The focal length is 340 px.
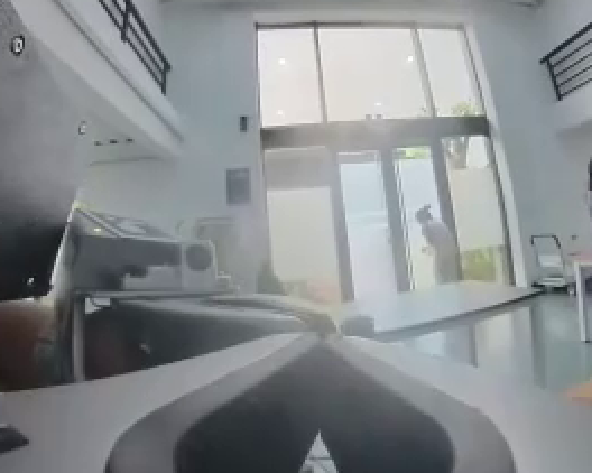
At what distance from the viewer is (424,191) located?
19.950ft

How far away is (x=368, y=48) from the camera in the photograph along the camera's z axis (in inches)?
236.20

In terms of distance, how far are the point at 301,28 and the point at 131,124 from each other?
4206 millimetres

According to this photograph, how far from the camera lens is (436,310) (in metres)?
2.361

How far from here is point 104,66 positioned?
2750 mm

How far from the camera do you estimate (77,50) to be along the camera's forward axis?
2.269 metres

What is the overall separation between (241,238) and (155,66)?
3.170 metres

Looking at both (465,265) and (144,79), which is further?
(465,265)

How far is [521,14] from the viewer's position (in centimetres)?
576.5

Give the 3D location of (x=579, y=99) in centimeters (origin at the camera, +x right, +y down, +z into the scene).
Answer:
(572.5, -248.8, 505.6)

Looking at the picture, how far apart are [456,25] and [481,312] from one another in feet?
22.343

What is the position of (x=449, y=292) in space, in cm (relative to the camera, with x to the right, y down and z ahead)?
(135.0, 53.8, 287.8)

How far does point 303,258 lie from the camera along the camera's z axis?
5892 mm

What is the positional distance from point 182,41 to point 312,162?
3.330m

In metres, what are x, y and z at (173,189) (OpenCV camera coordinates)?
(-2.006, -0.721, 5.370)

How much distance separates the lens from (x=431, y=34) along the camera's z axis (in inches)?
239.67

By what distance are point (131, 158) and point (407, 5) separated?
244.67 inches

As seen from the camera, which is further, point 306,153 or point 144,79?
point 306,153

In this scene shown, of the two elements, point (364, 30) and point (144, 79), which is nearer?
point (144, 79)

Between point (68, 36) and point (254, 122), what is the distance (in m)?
3.631

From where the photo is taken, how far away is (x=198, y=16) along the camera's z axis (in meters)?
5.425
